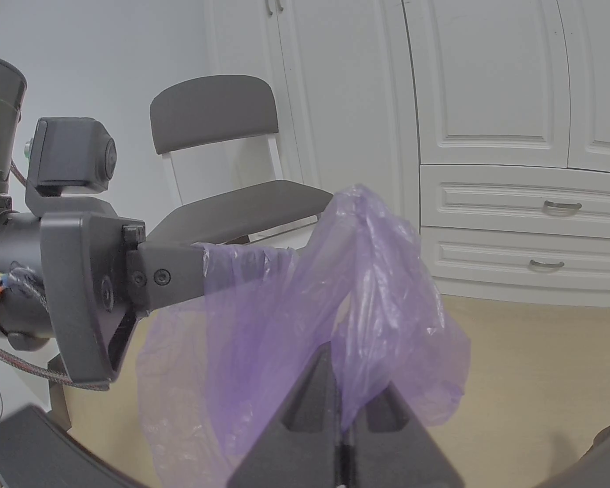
How much distance separates the camera from the spot at pixel 403,164? Give it in mm. Digits only.
Answer: 569
Any idea how far the spot at pixel 426,121 is from the spot at pixel 452,55? Give it in mm. Digits only.
Answer: 182
Could you estimate how far the spot at pixel 447,72 is from the camera? Give it in mm. Digits only.
Answer: 392
The spot at pixel 471,156 from the spot at pixel 403,164, distance? Give it in mm. Digits only.
Answer: 184
The spot at pixel 246,124 is further than the spot at pixel 452,55 by how much? Give it in mm. Digits only.
Answer: 280
Is the spot at pixel 426,121 more than 1000 mm from where the picture was taken?
Answer: no
